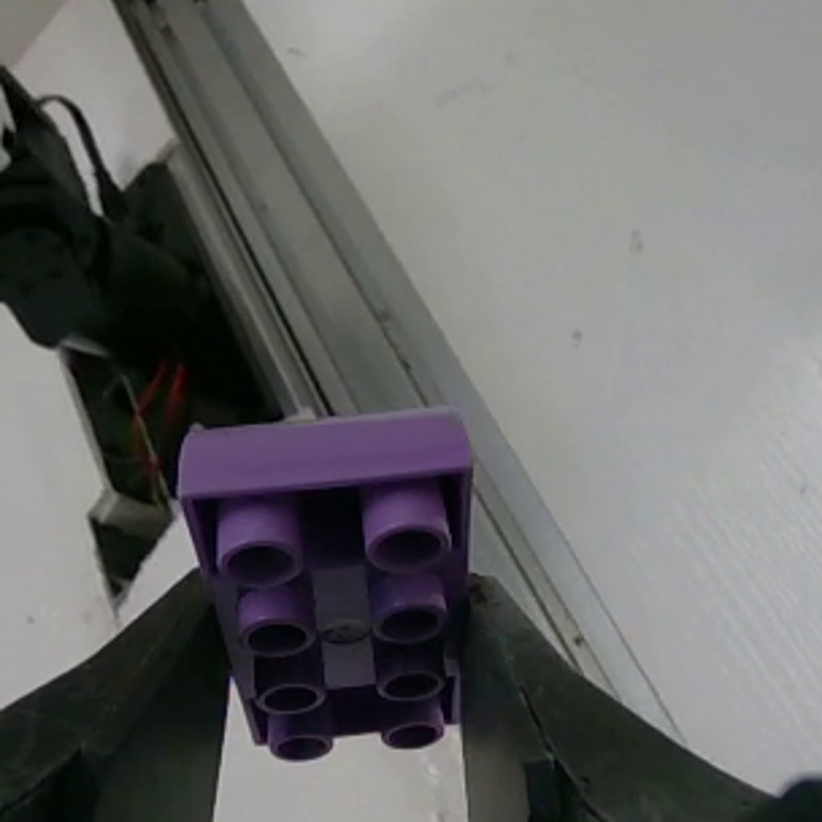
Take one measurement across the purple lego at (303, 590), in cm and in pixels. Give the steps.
Physical span ≈ 3.0 cm
Opposite edges: (213, 599), (466, 576)
Apparent span = √((466 - 213)² + (599 - 576)²) = 254 px
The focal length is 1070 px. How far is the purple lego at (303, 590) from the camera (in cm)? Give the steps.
Distance from the camera = focal length × physical span / apparent span = 1070 × 3.0 / 254 = 12.6 cm
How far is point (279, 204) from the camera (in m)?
0.528
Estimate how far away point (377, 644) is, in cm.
13.8
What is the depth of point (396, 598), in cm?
12.5
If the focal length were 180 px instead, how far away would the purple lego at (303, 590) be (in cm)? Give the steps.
Distance from the camera = focal length × physical span / apparent span = 180 × 3.0 / 254 = 2.1 cm
